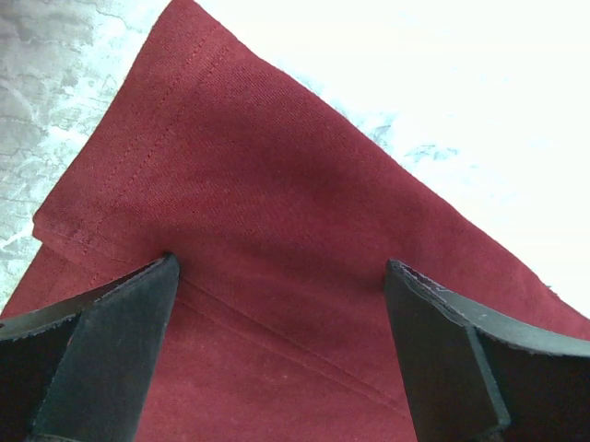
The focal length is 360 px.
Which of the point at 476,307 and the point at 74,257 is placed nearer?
the point at 476,307

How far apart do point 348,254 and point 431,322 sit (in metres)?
0.07

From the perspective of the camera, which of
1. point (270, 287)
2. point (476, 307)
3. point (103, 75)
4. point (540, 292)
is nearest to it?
point (476, 307)

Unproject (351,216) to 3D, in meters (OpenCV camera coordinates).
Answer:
(0.025, -0.003, 0.156)

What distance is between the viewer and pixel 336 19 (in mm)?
136

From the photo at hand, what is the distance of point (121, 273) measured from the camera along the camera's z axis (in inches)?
5.81

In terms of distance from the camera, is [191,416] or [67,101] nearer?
[67,101]

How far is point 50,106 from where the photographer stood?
130mm

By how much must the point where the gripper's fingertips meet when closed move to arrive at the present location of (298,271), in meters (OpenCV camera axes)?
(0.008, 0.003, 0.008)

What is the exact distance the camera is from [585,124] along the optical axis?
164 millimetres

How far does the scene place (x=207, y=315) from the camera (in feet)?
0.53

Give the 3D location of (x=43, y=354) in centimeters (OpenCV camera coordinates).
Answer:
(-5.0, 2.6, 7.2)

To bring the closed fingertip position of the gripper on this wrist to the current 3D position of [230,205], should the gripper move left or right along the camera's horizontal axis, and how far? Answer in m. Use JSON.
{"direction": "left", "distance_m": 0.019}

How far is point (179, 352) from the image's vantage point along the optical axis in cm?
16.2

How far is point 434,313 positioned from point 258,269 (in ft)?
0.26

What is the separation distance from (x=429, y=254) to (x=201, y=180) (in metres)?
0.11

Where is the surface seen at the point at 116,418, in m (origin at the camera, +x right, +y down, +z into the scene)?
(-0.050, 0.055, 0.101)

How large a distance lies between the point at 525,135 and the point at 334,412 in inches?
6.41

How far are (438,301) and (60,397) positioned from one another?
9.3 centimetres

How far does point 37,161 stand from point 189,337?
0.308 ft

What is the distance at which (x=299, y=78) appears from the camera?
14.0cm

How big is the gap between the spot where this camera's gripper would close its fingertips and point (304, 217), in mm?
23

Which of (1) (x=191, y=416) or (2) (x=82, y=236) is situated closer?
(2) (x=82, y=236)

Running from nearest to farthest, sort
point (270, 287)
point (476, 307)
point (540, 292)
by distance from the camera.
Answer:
point (476, 307) < point (270, 287) < point (540, 292)

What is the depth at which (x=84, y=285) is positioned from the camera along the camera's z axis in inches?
5.86

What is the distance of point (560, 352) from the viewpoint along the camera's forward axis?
0.05m

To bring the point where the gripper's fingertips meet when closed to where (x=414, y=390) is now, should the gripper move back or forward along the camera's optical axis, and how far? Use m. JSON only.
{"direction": "back", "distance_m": 0.038}
